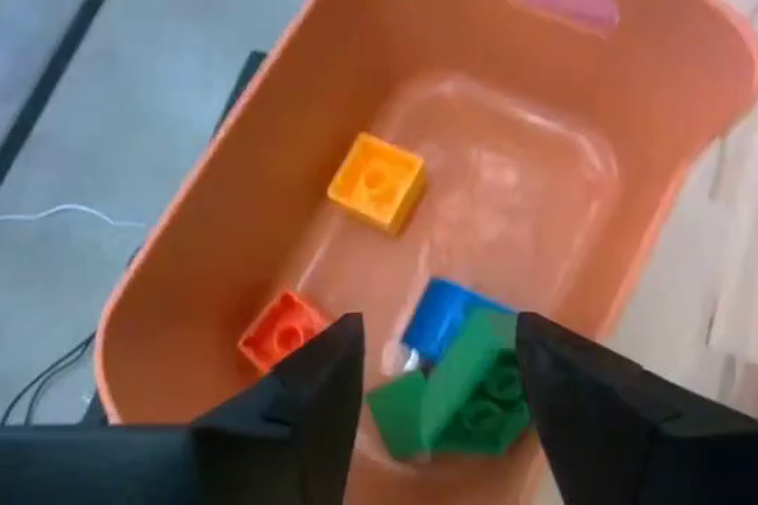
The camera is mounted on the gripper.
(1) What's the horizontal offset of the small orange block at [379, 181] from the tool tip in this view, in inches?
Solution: left by 0.7 in
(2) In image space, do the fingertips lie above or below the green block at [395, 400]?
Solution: above
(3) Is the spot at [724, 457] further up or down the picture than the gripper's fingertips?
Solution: down
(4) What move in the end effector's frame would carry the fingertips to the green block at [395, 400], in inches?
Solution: left by 0.4 in, down by 2.4 in, forward by 2.1 in
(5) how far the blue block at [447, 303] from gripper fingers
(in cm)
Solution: 7.7 cm
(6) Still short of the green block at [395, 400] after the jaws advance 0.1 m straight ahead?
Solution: no
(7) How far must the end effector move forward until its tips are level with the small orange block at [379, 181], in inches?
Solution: 4.0 in
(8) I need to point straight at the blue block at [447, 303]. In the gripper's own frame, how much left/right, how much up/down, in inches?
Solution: right by 0.4 in, down by 1.0 in
